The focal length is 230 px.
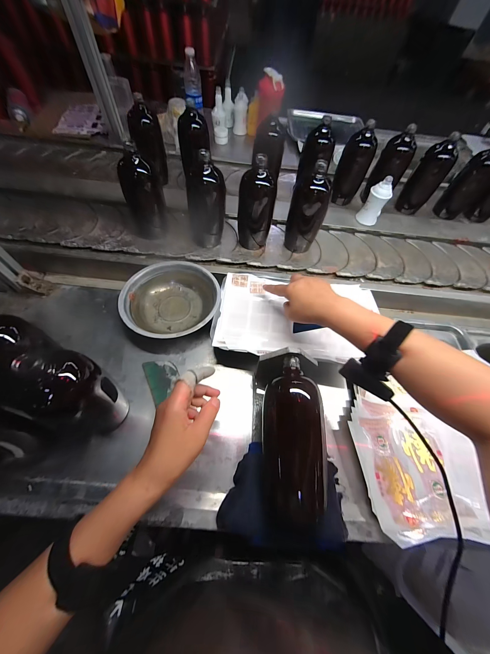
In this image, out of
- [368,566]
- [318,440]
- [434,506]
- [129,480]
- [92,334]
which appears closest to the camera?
[129,480]

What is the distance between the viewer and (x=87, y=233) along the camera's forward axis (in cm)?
64.2

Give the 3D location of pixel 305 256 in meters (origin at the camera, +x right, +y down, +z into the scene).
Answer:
(0.165, -0.190, 0.637)

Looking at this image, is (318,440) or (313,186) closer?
(318,440)

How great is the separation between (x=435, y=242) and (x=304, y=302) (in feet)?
2.032

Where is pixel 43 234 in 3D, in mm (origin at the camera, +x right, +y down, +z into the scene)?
(-529, -241, 616)

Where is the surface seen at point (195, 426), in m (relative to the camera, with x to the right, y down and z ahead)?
(-0.060, 0.121, 0.287)

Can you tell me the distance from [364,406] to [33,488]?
0.555 meters

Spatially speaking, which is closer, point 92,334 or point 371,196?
point 92,334

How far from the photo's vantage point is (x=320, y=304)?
13.94 inches

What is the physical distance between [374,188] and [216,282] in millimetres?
511

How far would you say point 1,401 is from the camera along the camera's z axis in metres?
0.298

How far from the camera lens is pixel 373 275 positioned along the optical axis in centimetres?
61.1

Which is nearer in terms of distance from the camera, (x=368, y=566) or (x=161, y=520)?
(x=161, y=520)

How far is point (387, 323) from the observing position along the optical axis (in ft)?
0.991

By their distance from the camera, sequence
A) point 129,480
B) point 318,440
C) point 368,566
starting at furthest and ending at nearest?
point 368,566 → point 318,440 → point 129,480

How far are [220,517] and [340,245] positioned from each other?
680mm

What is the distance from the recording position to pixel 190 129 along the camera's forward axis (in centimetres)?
64.3

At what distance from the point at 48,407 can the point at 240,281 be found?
0.394 m

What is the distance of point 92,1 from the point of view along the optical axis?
674mm

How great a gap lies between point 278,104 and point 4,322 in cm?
109.4

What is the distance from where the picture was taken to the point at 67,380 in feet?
0.919

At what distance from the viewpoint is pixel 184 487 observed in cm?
36.9
